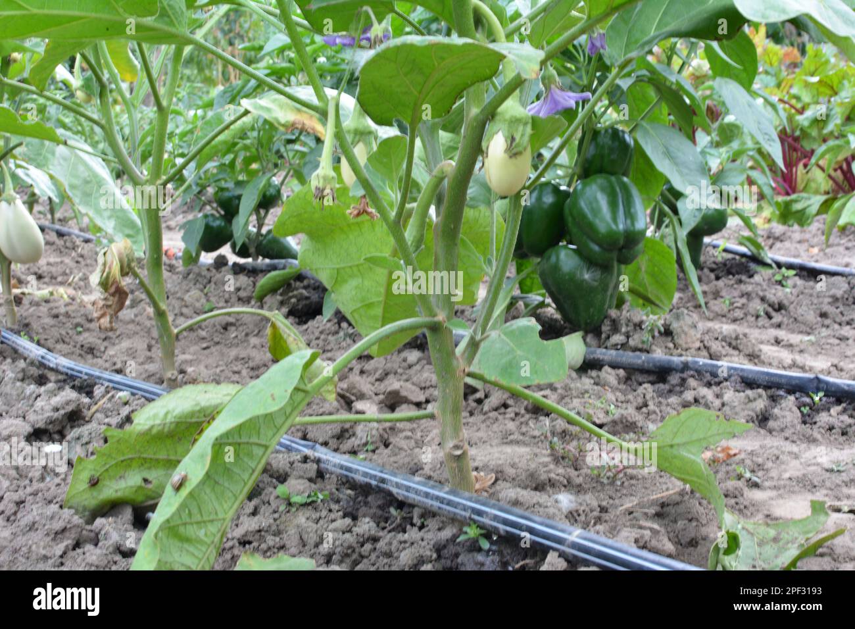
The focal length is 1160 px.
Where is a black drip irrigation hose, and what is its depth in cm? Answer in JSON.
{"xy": [485, 512], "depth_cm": 82.5}
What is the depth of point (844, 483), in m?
0.935
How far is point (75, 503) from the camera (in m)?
0.868
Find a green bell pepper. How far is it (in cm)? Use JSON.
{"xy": [606, 220], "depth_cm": 112.2}
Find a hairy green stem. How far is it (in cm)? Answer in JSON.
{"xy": [158, 231], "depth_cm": 110.3}
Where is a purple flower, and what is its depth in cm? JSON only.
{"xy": [556, 102], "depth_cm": 79.8}
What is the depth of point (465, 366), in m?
0.850
